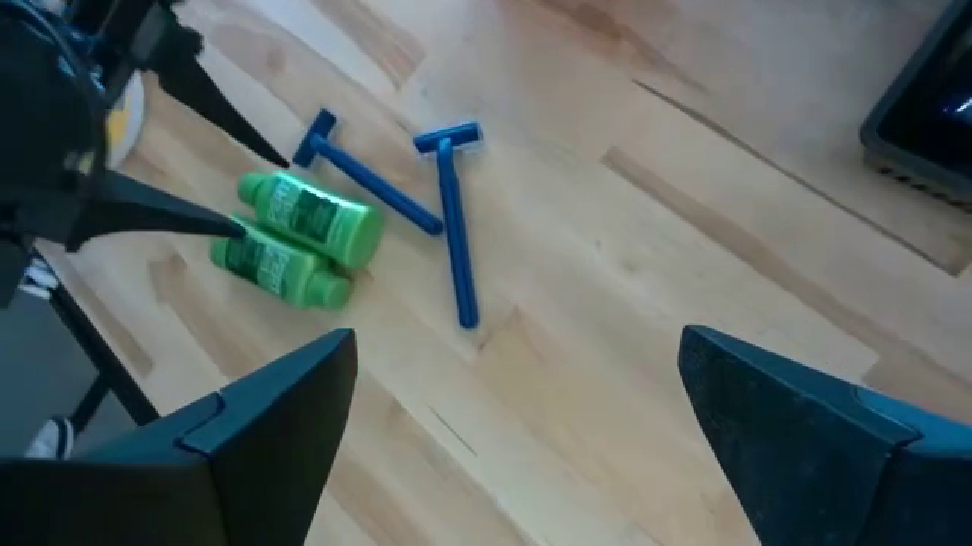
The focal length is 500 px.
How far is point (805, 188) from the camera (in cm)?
23.0
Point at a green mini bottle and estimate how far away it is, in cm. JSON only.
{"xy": [336, 225], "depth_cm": 28.3}
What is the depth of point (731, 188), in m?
0.24
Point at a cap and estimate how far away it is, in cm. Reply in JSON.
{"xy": [328, 287], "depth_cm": 28.7}
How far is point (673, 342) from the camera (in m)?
0.24
